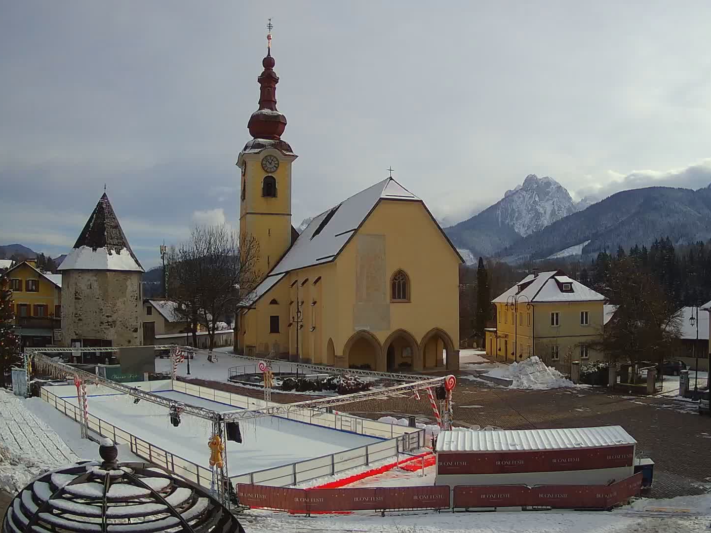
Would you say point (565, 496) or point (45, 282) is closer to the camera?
point (565, 496)

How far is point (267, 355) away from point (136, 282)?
32.8 ft

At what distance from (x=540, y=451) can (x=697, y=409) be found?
14.7m

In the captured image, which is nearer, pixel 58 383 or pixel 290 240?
pixel 58 383

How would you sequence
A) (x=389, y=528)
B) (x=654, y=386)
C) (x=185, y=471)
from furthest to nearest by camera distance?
1. (x=654, y=386)
2. (x=185, y=471)
3. (x=389, y=528)

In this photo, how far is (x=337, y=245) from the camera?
38.1m

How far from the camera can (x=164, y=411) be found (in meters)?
24.8

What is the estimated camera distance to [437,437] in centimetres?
1487

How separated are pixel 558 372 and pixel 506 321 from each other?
1535 cm

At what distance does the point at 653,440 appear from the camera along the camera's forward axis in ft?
63.0

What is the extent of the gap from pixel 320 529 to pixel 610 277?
101ft

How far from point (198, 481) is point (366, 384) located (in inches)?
730

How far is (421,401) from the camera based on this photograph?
2766 cm

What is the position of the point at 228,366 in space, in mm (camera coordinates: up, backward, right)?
(-6139, -39590, -7757)

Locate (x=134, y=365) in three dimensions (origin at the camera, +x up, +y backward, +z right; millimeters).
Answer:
(-5126, -33696, -11433)

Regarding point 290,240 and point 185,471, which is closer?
point 185,471

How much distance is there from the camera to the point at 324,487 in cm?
1440

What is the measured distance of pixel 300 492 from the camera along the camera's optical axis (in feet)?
41.5

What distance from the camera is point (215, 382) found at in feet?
110

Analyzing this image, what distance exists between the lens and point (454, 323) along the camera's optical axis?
1527 inches

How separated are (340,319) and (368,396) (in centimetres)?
1819

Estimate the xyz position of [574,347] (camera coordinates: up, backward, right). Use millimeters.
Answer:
(-5503, -43484, 14982)

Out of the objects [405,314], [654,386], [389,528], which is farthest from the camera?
[405,314]
